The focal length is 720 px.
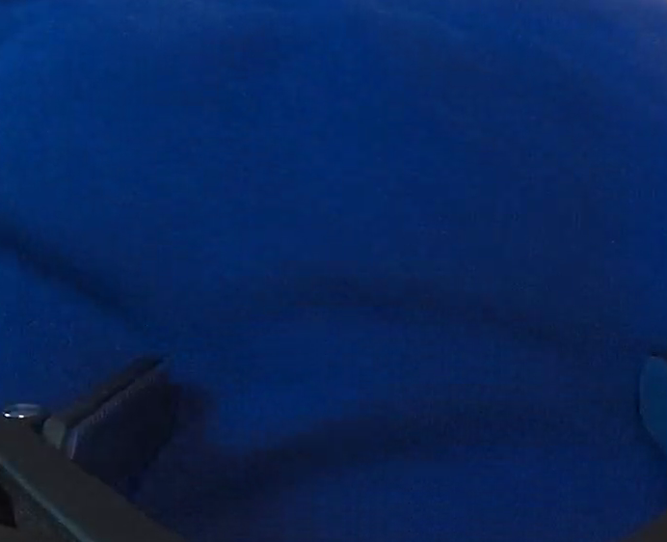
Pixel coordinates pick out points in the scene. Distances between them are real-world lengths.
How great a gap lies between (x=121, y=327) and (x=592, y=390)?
9.3 centimetres

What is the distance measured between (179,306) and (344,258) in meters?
0.04

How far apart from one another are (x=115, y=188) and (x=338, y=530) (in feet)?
0.33

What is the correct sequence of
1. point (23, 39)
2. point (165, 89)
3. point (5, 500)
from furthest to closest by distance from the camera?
1. point (23, 39)
2. point (165, 89)
3. point (5, 500)

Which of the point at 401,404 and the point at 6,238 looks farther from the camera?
the point at 6,238

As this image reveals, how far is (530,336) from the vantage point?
0.429ft

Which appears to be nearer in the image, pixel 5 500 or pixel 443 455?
pixel 5 500

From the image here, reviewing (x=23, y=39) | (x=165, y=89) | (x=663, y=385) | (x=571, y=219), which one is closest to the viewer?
(x=663, y=385)

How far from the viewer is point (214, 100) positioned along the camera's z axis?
0.647 feet

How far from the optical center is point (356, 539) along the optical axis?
11.7cm

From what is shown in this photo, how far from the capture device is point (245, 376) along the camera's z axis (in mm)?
133

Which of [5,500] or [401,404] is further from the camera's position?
[401,404]

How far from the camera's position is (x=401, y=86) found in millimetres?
188

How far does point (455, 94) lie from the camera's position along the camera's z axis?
186mm

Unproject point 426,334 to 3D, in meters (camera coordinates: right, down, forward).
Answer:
(0.017, 0.012, 0.133)

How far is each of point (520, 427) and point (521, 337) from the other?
0.056ft

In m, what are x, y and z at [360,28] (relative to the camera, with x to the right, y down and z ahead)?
(0.008, -0.073, 0.209)

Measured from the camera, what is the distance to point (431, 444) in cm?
12.4

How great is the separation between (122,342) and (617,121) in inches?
5.29

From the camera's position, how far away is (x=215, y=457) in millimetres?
126

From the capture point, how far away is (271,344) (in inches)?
5.36

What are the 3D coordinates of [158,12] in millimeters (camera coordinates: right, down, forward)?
(-61, -86, 227)

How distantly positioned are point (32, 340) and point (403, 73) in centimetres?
12.0
